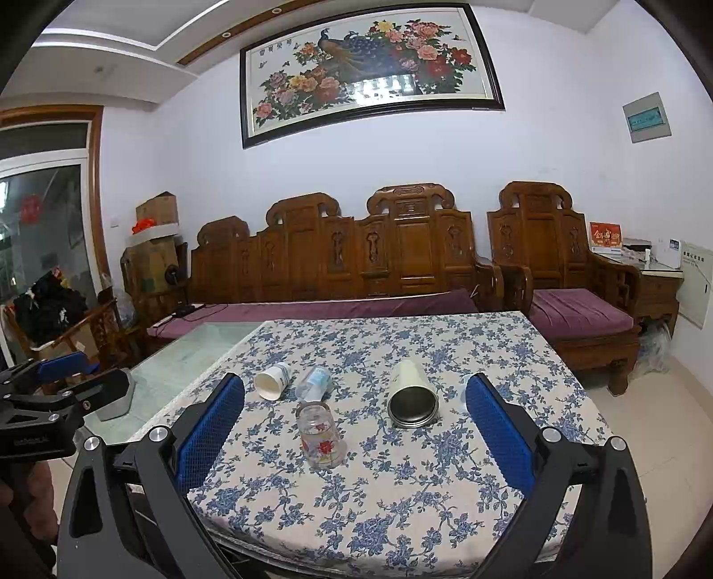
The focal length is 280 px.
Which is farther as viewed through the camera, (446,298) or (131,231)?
(131,231)

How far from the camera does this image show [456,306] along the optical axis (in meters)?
1.296

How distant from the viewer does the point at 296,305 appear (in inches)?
64.05

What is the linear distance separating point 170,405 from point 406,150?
1692 mm

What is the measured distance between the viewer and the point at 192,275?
6.619 ft

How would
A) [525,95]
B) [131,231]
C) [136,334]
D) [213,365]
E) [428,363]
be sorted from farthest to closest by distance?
[131,231]
[136,334]
[525,95]
[213,365]
[428,363]

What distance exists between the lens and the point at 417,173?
4.920 ft

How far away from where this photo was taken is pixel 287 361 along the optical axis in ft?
2.472

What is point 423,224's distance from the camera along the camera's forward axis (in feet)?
5.038

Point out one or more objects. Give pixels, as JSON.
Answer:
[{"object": "glass cup", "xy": [322, 434]}]

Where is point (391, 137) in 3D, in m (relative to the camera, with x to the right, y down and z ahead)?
(0.227, -1.000, 1.467)

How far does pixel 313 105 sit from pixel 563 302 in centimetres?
190.5

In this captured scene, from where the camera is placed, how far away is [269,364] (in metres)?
0.746

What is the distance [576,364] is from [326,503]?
43.84 inches

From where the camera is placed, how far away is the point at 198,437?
0.072 m

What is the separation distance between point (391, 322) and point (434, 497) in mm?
664

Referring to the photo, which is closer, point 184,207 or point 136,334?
point 136,334

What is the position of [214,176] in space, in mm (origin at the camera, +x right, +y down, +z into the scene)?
(-1118, -983, 1820)
